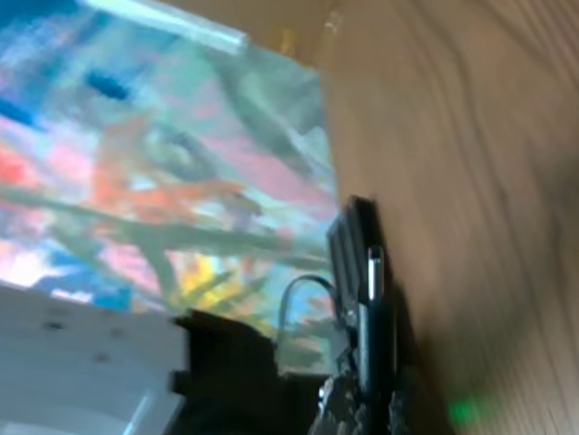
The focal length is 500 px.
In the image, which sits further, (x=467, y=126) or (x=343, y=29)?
(x=343, y=29)

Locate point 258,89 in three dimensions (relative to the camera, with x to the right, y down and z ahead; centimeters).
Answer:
(-4.4, -19.9, 79.8)

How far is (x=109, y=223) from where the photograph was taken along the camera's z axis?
99.4 cm

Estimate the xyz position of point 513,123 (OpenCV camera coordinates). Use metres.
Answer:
(0.142, -0.060, 0.299)

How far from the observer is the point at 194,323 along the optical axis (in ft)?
1.01

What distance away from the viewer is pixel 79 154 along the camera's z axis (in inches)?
34.55

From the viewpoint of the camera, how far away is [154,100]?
810 millimetres

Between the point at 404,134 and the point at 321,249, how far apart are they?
0.65 metres

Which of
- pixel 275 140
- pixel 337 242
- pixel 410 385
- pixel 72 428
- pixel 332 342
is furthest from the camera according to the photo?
pixel 275 140

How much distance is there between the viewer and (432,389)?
32.3 centimetres

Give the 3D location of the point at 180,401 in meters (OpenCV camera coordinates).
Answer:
(-0.056, 0.097, 0.271)

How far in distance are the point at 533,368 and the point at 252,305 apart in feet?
3.20

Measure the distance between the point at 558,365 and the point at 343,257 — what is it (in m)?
0.25

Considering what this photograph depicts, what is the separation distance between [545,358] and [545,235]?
0.07 m

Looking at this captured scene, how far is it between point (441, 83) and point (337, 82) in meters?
0.26

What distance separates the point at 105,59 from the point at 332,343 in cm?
57.1

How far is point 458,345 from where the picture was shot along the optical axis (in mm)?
308

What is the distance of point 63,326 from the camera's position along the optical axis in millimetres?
266

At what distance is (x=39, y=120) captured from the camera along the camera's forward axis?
830 millimetres

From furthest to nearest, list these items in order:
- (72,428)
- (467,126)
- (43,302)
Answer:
(467,126) → (43,302) → (72,428)

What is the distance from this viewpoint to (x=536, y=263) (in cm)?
25.8

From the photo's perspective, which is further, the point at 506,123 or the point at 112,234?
the point at 112,234

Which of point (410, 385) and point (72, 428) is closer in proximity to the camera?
point (410, 385)
